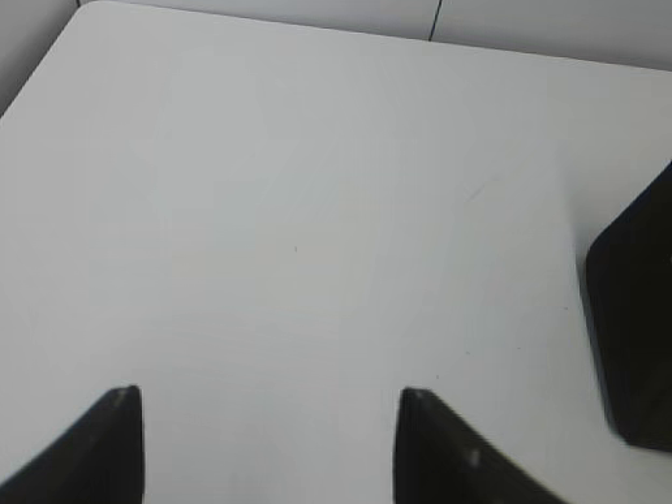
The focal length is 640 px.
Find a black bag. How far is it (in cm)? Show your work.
Pixel: (633, 326)
Edge pixels: (626, 209), (626, 442)
Span in the image = 442 - 209 = 233 px
True span ≈ 13.4 cm
Distance = focal length * true span / span in the image = 640 * 13.4 / 233 = 36.8 cm
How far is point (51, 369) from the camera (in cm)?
34.1
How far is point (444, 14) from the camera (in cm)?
58.0
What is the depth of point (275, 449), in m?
0.321
